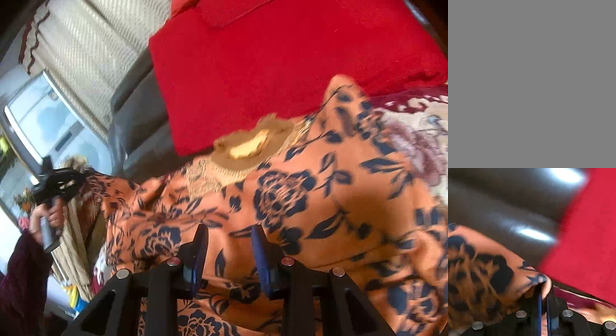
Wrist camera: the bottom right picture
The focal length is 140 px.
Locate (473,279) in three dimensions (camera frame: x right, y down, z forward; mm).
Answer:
(-49, 23, 109)

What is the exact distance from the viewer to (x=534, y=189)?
363 mm

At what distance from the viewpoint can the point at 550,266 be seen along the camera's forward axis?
1.229ft

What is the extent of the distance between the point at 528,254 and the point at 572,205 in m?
0.179

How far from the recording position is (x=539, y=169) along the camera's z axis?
0.347 metres

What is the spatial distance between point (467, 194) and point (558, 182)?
264 millimetres

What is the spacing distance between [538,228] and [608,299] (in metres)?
0.361

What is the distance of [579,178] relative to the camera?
34.6cm

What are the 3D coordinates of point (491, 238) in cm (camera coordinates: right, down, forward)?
(-10.6, -3.4, 35.5)

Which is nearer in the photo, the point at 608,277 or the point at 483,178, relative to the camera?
the point at 483,178

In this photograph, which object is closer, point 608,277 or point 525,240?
point 525,240

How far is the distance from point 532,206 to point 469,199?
18.3 cm

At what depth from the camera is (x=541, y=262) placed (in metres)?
0.371

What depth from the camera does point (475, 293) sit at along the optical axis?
0.346ft

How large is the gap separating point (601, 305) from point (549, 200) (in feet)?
1.236

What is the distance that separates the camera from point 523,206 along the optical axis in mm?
378

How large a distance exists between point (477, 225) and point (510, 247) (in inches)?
4.29

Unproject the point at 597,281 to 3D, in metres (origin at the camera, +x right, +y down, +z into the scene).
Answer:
(0.211, 0.097, 0.411)

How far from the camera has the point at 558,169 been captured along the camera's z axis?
34.6 centimetres

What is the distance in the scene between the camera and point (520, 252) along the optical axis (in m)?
0.366
